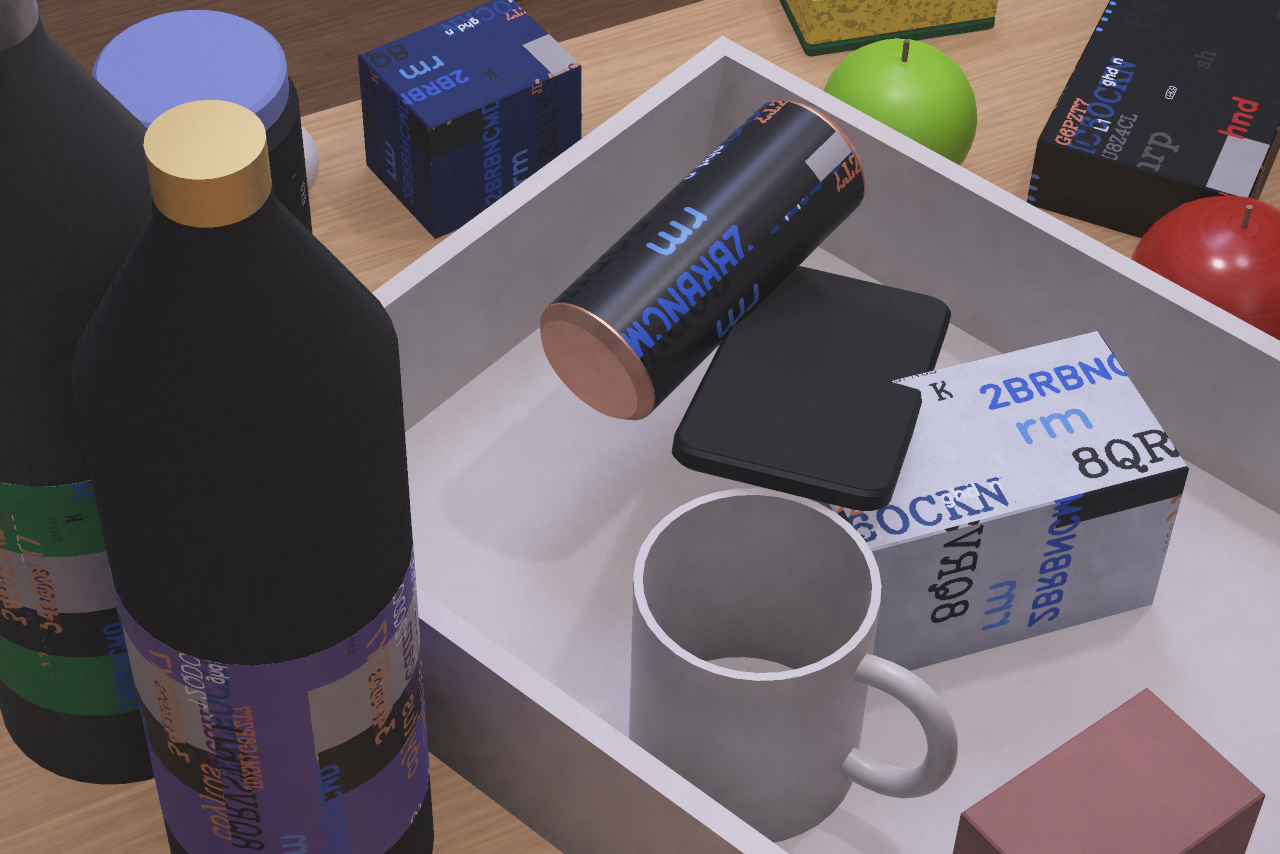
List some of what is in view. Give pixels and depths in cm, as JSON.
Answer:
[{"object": "can", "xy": [702, 259], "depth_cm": 89.5}, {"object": "bottle", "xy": [257, 513], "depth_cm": 65.8}]

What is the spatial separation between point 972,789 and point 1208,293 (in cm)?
21.9

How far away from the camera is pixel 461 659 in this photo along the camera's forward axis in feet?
2.68

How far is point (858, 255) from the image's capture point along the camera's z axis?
1034 mm

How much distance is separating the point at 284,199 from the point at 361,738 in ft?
0.88

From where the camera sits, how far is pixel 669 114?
1008mm

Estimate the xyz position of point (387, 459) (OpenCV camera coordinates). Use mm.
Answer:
(-69, 9, 683)

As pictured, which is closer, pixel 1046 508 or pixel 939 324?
pixel 1046 508

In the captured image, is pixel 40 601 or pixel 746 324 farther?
pixel 746 324

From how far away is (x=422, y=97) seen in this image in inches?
40.08

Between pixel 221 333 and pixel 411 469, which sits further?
pixel 411 469

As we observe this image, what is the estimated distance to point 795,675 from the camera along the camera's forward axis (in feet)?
2.56

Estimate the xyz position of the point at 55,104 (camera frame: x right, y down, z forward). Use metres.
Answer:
(-0.159, -0.088, 0.683)

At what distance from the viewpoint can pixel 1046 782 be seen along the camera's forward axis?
2.558 ft

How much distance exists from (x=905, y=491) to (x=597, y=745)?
14.7 cm

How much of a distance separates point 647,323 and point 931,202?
16.2 cm

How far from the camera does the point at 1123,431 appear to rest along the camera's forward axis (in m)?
0.88

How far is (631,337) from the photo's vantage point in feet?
2.87
